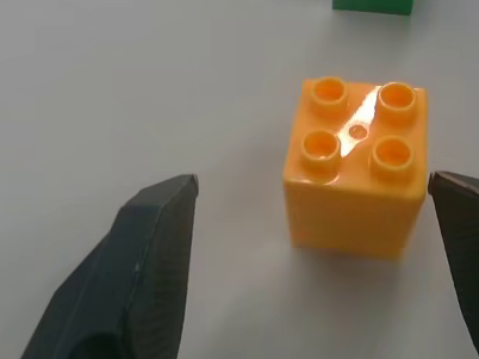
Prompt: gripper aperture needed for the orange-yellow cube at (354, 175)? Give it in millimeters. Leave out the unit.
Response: 30

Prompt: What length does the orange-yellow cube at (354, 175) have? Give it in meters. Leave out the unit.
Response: 0.04

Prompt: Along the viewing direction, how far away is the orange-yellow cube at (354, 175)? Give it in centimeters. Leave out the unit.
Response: 10

